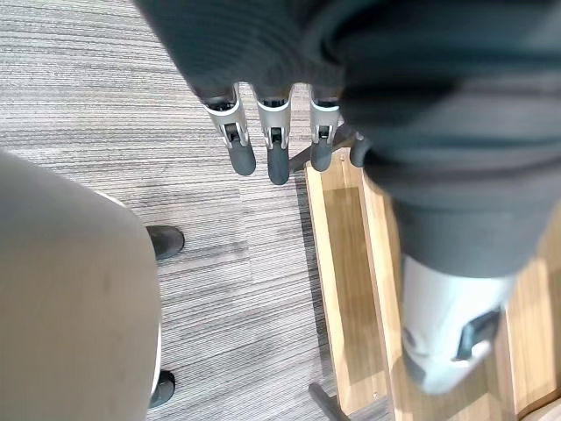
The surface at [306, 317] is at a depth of 0.65 m.
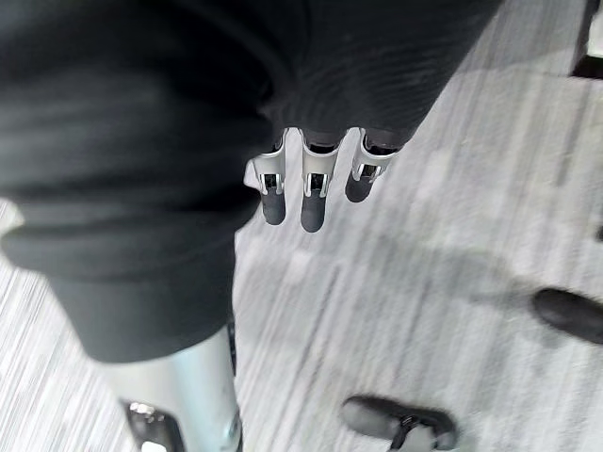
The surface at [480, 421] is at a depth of 0.45 m.
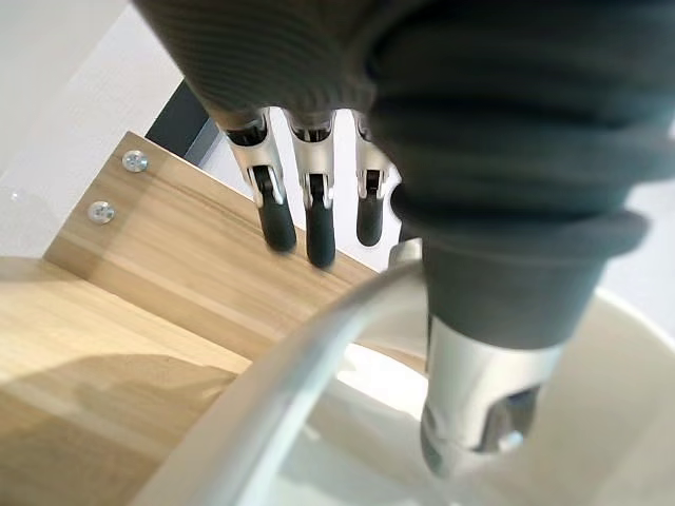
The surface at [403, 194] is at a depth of 0.06 m.
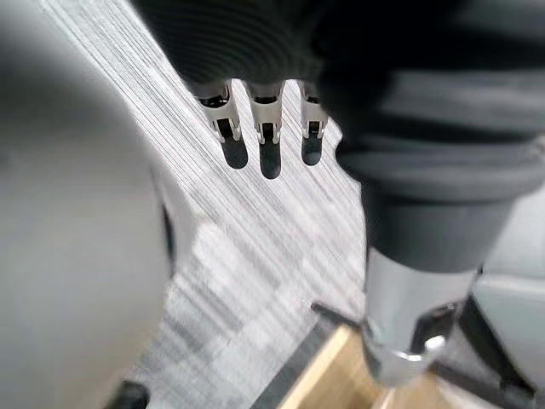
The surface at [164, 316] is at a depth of 0.52 m.
